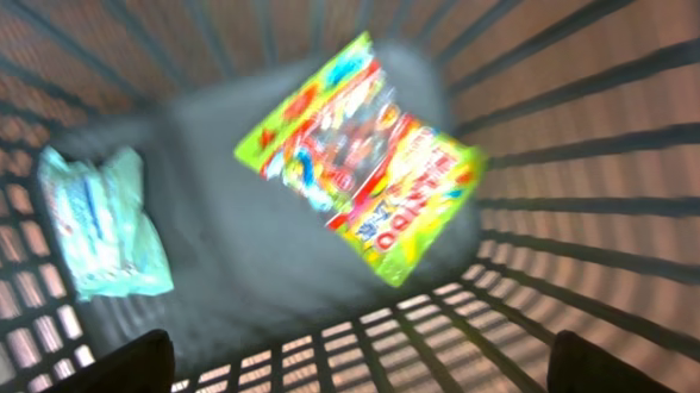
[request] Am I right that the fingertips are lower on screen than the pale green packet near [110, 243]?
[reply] yes
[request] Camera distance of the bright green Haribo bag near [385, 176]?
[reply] 35.3cm
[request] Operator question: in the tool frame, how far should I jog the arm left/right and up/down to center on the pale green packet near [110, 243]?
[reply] 18.7cm to the left, then 7.5cm down
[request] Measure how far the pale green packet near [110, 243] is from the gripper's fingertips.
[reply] 27.1cm
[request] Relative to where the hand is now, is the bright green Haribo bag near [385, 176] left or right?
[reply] right
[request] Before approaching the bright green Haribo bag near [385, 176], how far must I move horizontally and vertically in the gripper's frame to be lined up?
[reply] 2.6cm to the right, then 5.1cm down
